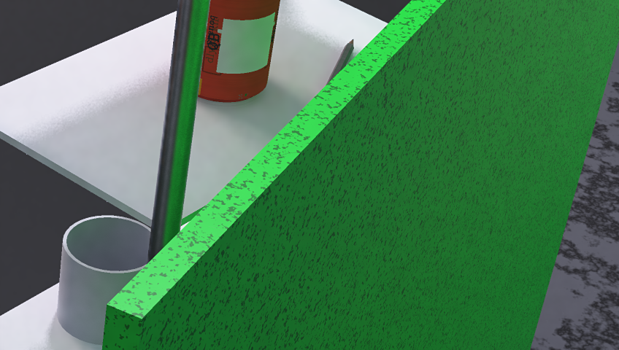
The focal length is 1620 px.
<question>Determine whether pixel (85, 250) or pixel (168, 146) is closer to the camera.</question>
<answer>pixel (168, 146)</answer>
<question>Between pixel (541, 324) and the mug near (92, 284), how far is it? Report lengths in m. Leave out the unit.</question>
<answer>1.77</answer>
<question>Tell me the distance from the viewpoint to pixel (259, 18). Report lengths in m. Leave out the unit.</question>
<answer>1.28</answer>
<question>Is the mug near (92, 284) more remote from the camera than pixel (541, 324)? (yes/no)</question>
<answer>No.</answer>
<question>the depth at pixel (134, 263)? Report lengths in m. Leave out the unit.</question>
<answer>1.46</answer>
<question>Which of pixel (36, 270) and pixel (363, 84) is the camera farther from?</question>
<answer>pixel (36, 270)</answer>
